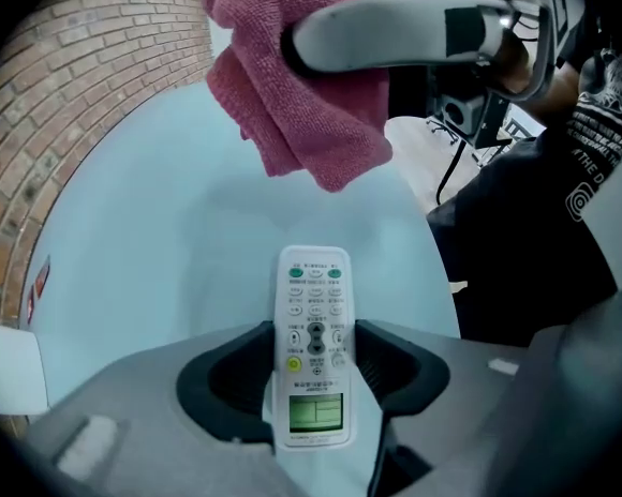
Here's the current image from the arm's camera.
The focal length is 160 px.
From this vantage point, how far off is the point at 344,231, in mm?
Somewhere near 131 millimeters.
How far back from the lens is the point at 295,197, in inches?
Approximately 5.6 inches.
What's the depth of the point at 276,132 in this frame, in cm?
6.3 centimeters.
